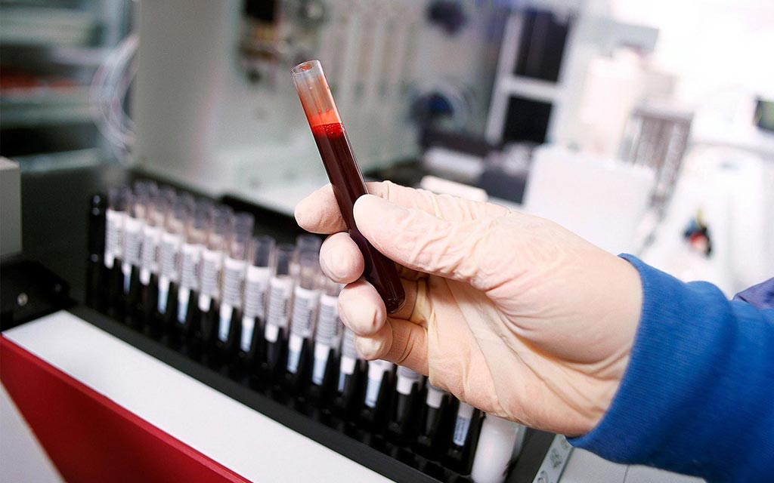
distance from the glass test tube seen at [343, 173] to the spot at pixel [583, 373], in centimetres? About 11.7 centimeters
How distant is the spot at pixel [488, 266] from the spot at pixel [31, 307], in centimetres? About 25.3 centimeters
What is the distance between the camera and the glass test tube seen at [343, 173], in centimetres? About 30.7 centimeters
